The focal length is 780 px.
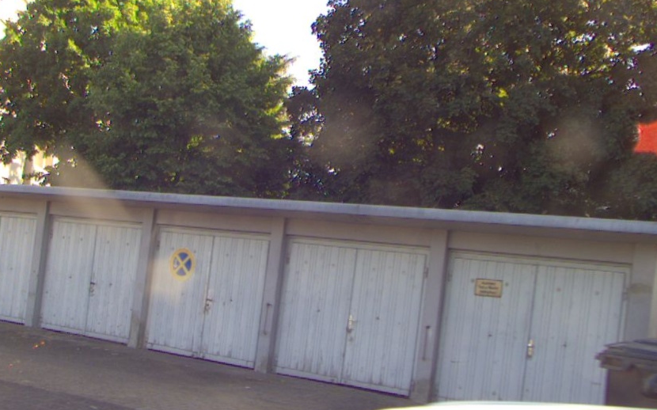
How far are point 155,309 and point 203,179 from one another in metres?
12.8

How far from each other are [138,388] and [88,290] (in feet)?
20.0

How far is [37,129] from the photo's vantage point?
3717cm

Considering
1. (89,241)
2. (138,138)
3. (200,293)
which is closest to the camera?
(200,293)

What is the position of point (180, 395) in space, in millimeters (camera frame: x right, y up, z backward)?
(-1887, -2281, -9450)

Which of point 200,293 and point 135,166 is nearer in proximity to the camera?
point 200,293

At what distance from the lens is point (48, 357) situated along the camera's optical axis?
40.1ft

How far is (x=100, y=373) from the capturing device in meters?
10.9

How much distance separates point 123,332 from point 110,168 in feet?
42.3

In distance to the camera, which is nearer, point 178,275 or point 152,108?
point 178,275

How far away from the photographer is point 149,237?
14485 millimetres

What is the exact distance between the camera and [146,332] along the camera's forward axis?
565 inches

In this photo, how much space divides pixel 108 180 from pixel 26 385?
1860 cm

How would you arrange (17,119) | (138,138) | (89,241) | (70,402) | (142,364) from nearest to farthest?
(70,402)
(142,364)
(89,241)
(138,138)
(17,119)

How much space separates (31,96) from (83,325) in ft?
79.9

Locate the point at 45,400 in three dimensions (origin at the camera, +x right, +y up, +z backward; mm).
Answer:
(-3081, -2013, -7996)

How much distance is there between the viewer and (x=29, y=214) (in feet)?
52.9

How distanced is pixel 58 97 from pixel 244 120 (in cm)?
838

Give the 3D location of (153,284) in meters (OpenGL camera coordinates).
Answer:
(-3.39, -1.44, -14.47)

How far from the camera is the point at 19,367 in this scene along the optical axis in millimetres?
10182

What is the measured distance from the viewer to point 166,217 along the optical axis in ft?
47.4

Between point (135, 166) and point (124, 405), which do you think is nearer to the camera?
point (124, 405)

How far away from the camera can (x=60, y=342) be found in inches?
551
